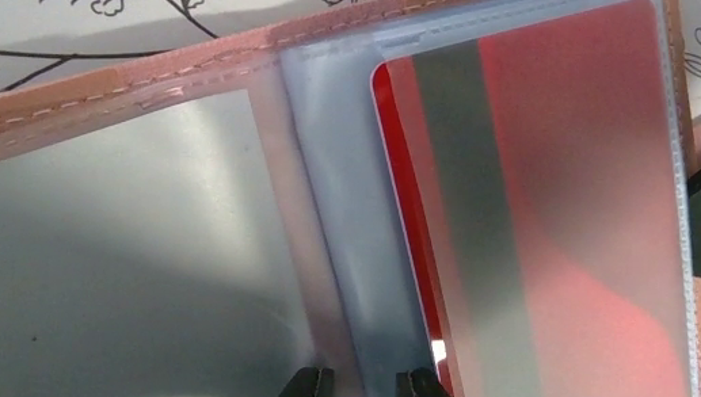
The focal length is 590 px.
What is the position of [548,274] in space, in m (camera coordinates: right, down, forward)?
(0.032, 0.012, 0.095)

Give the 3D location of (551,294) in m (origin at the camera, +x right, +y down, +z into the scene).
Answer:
(0.033, 0.016, 0.096)

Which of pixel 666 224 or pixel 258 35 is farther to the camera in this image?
pixel 666 224

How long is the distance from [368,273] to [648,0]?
6.5cm

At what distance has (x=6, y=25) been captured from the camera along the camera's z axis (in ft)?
0.238

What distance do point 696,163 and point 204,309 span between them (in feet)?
0.335

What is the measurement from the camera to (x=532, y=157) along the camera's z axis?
0.297 ft

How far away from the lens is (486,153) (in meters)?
0.087

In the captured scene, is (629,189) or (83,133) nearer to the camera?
(83,133)

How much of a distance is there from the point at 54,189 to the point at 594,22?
0.083 m

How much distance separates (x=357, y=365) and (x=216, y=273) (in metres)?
0.028

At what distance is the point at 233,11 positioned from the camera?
83 mm

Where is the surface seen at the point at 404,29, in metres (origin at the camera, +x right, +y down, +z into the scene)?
(0.008, -0.025, 0.085)

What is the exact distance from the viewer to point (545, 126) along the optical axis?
3.57 inches

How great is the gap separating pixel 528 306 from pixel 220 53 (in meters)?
0.061

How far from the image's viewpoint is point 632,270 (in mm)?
103

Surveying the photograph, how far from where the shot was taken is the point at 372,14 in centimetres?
9.0

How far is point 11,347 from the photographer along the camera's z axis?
76 mm

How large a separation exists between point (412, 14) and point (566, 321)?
0.056 metres

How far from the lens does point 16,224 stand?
0.074 meters

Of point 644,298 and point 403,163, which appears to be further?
point 644,298
